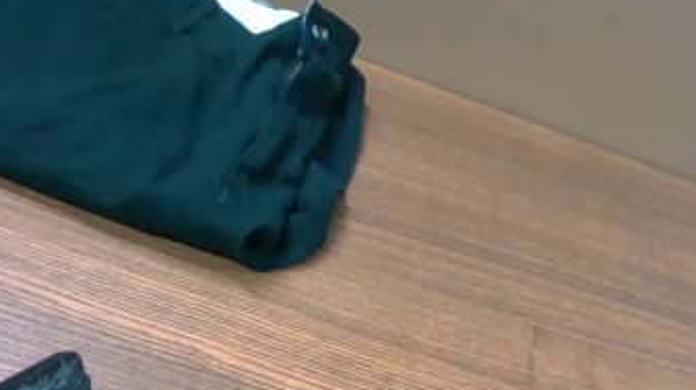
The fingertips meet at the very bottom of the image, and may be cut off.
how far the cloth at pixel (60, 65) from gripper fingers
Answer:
35.6 cm
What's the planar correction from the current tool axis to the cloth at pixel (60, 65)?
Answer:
left 20.4 cm, then down 5.0 cm
